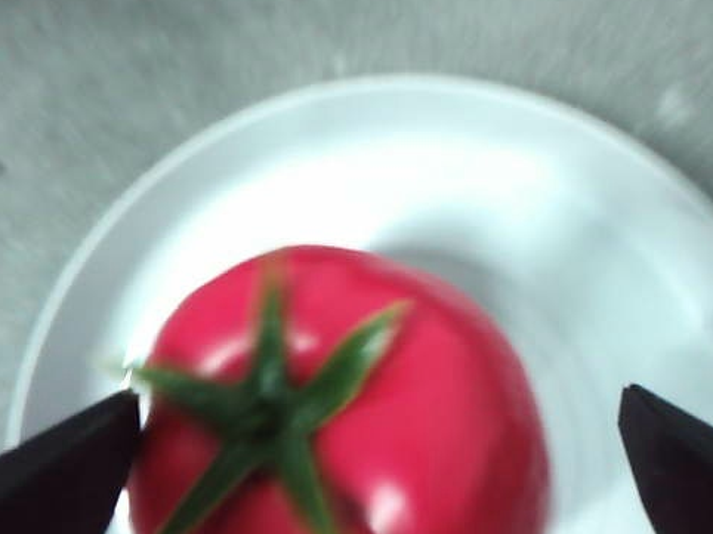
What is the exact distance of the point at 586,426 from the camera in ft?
0.529

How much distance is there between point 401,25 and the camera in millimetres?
183

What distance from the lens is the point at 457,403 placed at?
105 mm

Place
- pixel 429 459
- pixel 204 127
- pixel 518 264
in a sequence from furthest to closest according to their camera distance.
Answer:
pixel 204 127 → pixel 518 264 → pixel 429 459

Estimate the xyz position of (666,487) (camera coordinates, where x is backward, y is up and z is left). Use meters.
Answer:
(-0.105, -0.035, -0.049)

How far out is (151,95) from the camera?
0.192 meters

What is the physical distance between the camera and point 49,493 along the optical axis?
0.318 feet

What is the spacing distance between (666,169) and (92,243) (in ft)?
0.460

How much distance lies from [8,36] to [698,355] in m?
0.211

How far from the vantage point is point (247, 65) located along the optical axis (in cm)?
18.9

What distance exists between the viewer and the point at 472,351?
0.111m

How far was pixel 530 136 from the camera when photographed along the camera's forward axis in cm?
16.2

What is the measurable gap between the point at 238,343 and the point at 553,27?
0.124m

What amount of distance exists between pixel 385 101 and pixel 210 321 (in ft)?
0.256

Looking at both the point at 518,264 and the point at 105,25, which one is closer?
the point at 518,264

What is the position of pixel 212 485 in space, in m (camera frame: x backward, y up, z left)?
(-0.102, -0.033, 0.021)

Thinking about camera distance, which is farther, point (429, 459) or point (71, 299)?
point (71, 299)
